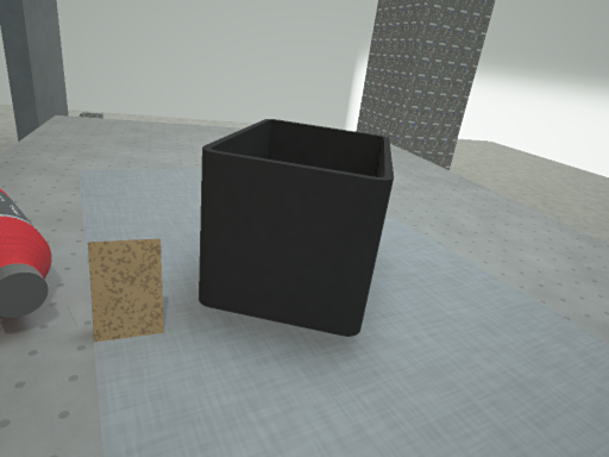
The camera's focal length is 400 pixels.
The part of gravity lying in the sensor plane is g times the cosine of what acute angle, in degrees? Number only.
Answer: 23
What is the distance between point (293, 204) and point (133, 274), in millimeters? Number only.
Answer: 111
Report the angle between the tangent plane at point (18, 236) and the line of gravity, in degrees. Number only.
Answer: 51
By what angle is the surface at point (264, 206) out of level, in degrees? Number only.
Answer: 90
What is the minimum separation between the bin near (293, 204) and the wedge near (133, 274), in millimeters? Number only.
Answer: 31
